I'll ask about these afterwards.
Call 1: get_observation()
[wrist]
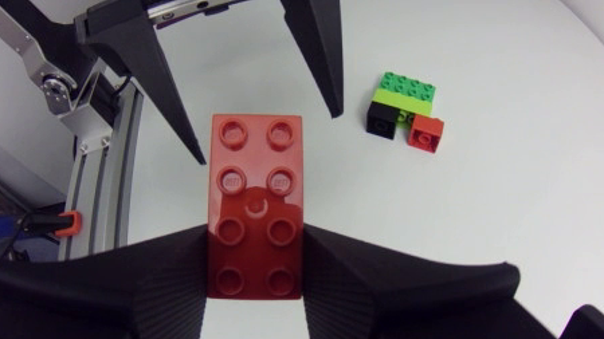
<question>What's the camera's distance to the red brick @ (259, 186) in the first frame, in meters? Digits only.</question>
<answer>0.10</answer>
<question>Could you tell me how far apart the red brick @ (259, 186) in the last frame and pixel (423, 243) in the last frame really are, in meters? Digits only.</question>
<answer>0.21</answer>
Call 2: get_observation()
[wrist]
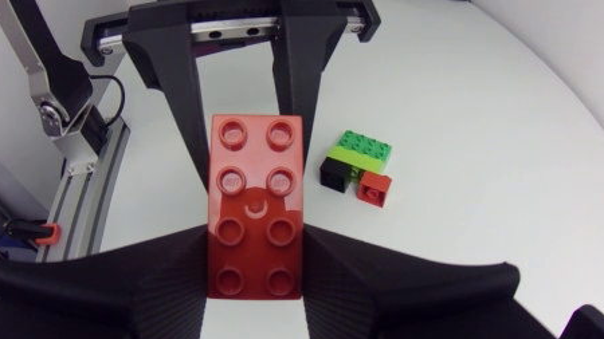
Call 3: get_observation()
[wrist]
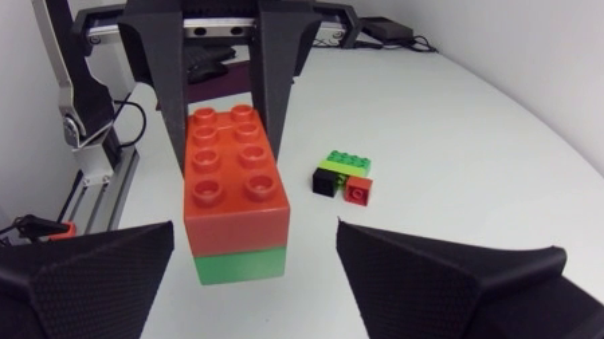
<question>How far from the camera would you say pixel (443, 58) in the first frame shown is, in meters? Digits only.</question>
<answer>0.36</answer>
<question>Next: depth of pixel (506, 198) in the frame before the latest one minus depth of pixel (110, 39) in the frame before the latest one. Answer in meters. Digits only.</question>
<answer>0.20</answer>
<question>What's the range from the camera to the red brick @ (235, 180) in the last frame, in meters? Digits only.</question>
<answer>0.09</answer>
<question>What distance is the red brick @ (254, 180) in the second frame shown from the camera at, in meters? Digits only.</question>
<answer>0.10</answer>
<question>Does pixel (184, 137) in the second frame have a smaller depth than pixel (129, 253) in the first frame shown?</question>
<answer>No.</answer>
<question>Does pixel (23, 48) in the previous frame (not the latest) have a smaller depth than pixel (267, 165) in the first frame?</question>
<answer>No.</answer>
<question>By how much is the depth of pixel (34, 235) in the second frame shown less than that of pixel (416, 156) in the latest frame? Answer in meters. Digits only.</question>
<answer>0.21</answer>
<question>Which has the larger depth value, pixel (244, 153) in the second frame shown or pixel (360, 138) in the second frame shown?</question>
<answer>pixel (360, 138) in the second frame shown</answer>
